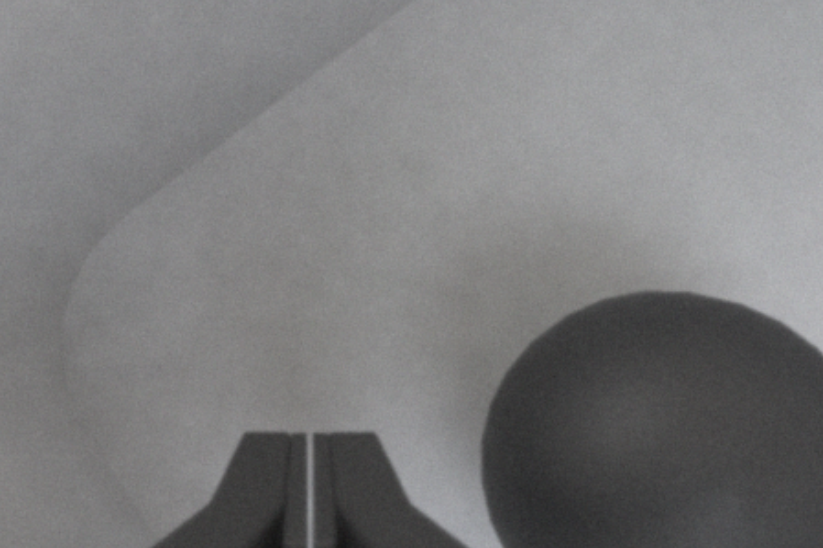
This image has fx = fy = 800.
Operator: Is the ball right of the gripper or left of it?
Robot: Right
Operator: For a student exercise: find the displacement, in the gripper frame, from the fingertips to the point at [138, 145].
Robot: 32 millimetres to the left, 54 millimetres up and 35 millimetres forward
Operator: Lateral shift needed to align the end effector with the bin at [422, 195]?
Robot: 22 millimetres to the right
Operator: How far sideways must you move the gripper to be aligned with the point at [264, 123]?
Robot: 10 millimetres to the left
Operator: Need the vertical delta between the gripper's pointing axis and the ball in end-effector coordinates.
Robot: 13 millimetres up
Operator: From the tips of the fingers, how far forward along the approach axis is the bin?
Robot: About 47 millimetres
